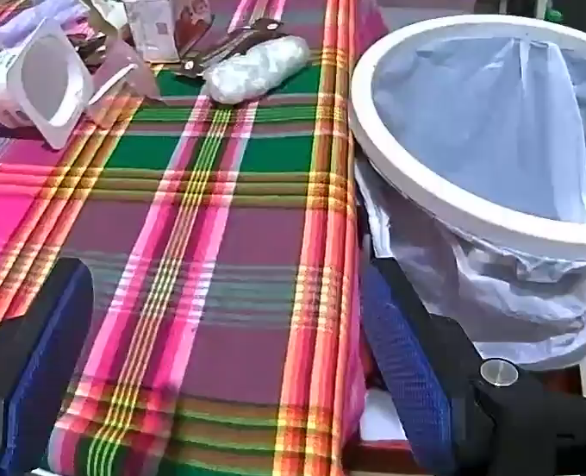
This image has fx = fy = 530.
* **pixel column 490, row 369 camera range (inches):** 3
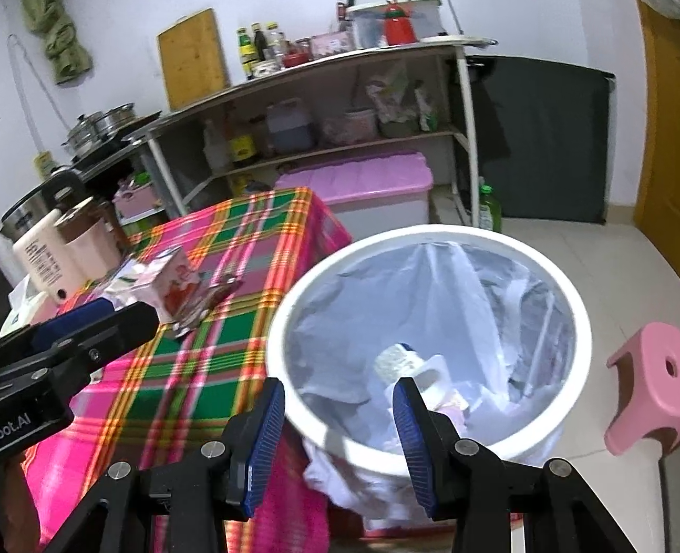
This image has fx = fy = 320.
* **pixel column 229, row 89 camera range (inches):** 31
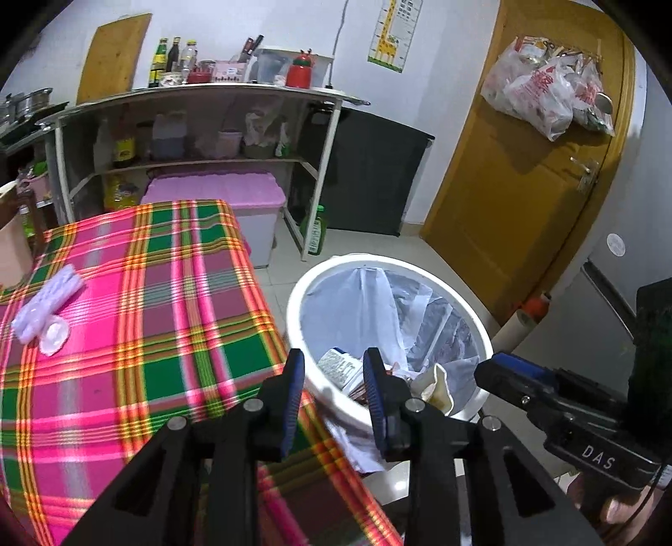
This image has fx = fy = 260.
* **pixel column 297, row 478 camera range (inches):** 6
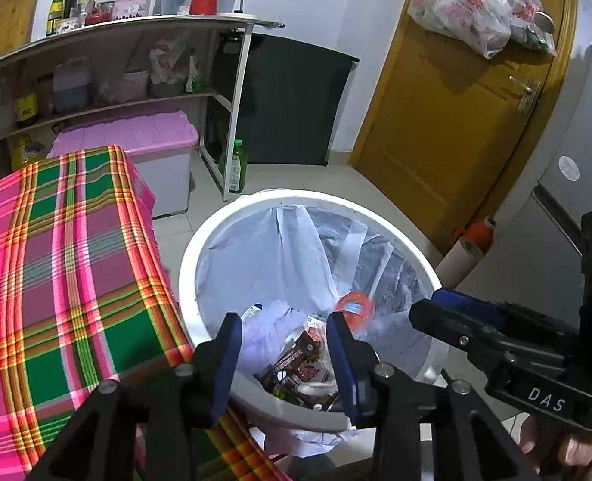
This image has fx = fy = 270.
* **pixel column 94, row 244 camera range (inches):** 7
